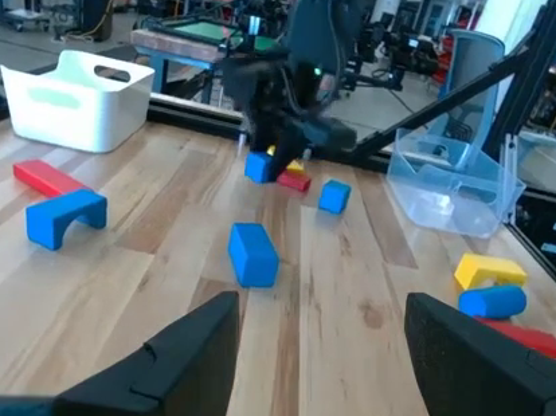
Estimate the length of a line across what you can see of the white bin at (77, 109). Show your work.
Actual span ≈ 18.3 cm
Edges: (5, 85), (146, 113)
Apparent span = √((146 - 5)² + (113 - 85)²) = 144 px
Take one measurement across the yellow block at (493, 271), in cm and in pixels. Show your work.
Actual span ≈ 6.9 cm
Edges: (455, 271), (524, 271)
Apparent span = 524 - 455 = 69 px
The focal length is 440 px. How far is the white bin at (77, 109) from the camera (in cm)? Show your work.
Distance from the camera = focal length · actual span / apparent span = 440 · 18.3 / 144 = 55.9 cm
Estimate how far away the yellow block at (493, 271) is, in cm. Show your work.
Distance from the camera = focal length · actual span / apparent span = 440 · 6.9 / 69 = 44.0 cm
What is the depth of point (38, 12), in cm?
428.7
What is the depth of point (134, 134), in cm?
63.5
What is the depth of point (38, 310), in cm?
29.9
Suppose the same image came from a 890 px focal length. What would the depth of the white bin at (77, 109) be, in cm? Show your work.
Distance from the camera = focal length · actual span / apparent span = 890 · 18.3 / 144 = 113.1 cm
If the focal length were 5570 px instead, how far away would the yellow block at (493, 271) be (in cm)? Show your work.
Distance from the camera = focal length · actual span / apparent span = 5570 · 6.9 / 69 = 557.0 cm
